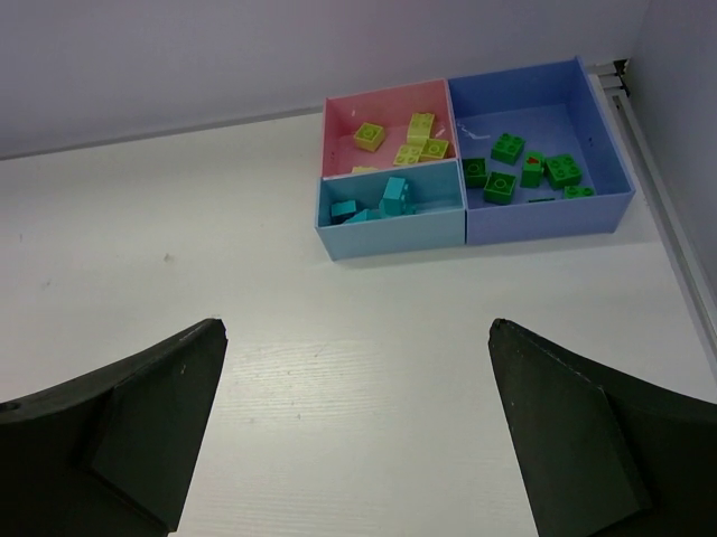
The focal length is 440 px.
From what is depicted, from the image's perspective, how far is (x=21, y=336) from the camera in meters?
0.598

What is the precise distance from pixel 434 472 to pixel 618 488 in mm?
371

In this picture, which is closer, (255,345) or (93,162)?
(255,345)

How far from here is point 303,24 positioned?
0.613 m

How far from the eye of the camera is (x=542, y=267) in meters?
0.491

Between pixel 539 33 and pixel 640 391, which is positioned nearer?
pixel 640 391

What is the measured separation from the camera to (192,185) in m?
0.679

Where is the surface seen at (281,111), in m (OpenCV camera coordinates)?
(-0.122, -0.262, 0.741)

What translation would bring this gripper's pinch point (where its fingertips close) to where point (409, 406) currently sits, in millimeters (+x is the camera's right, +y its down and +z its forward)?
(55, 121, 296)

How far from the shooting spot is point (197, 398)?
0.126 m

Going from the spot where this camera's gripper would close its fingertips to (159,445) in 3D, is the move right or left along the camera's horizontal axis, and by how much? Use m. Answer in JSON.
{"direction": "left", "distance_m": 0.046}

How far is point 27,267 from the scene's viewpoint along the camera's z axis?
26.14 inches

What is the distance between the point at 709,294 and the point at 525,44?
0.410m

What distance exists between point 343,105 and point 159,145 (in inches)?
13.52

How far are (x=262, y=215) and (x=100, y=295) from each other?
0.250 metres

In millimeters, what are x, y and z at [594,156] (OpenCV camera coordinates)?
(283, -131, 517)

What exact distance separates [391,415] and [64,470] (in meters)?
0.401

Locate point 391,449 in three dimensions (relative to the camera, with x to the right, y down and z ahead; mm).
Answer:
(36, 178, 428)

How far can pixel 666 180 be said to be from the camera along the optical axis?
1.766 feet

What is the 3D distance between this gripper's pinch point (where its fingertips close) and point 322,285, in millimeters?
392

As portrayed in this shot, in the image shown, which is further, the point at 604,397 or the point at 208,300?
the point at 208,300

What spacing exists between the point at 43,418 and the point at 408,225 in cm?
44.1

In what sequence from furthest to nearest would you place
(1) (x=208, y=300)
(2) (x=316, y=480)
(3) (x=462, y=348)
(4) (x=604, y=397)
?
(1) (x=208, y=300) > (3) (x=462, y=348) > (2) (x=316, y=480) > (4) (x=604, y=397)

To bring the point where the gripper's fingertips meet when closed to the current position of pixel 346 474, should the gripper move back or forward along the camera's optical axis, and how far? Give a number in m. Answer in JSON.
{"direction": "forward", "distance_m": 0.276}

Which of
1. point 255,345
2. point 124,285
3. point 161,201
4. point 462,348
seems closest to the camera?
point 462,348

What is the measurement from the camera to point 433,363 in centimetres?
46.3

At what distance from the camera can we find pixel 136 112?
2.470 feet
